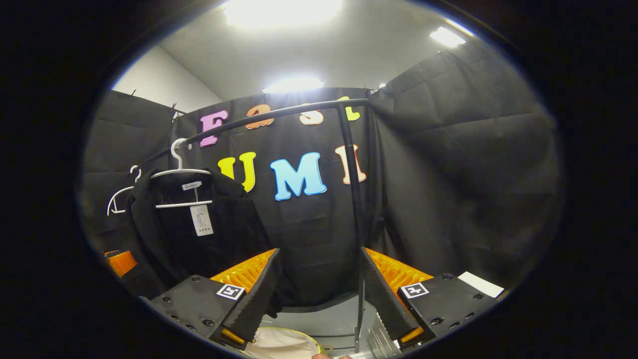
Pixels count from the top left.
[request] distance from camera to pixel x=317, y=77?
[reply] ~232cm
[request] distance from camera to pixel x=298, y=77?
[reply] ~227cm
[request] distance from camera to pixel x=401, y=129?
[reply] ~85cm
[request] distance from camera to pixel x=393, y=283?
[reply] ~8cm
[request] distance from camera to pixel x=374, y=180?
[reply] ~108cm
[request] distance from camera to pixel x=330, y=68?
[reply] ~205cm
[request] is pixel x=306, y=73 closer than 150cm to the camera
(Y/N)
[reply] N
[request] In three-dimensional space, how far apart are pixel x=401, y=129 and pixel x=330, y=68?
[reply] ~224cm
